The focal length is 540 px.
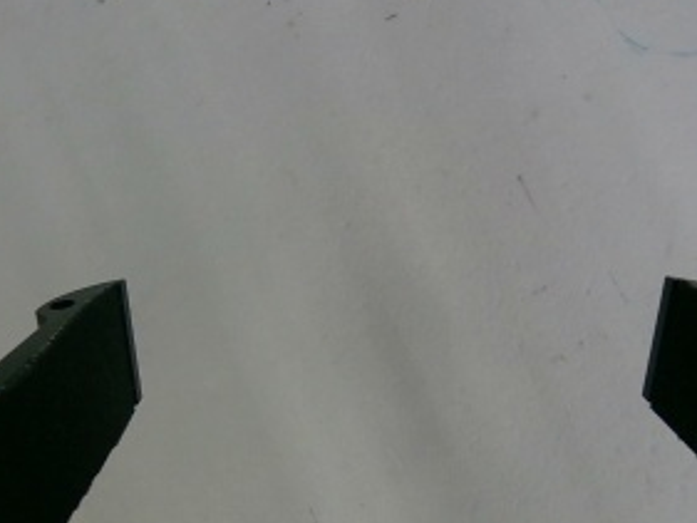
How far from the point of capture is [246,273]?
8.64 inches

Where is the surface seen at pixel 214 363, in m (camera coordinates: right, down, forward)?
(-0.055, 0.041, 0.218)

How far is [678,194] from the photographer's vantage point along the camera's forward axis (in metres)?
0.217

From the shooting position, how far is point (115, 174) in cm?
22.3

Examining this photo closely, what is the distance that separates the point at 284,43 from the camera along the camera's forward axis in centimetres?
22.4

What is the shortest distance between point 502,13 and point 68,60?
18.3 centimetres

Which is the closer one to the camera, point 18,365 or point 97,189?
point 18,365

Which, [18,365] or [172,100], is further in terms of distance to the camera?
[172,100]

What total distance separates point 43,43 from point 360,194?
152mm

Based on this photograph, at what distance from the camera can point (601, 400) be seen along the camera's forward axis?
21.4 cm

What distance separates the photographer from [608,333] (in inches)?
8.46

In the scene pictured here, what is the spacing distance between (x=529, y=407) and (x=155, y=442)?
0.497ft

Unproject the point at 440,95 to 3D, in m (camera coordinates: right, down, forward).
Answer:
(0.037, -0.068, 0.221)

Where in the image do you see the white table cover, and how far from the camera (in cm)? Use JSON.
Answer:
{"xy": [365, 154], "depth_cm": 22.1}

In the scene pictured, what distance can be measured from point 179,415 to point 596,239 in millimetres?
182

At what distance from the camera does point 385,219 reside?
219 millimetres

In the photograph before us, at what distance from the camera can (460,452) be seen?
0.703ft
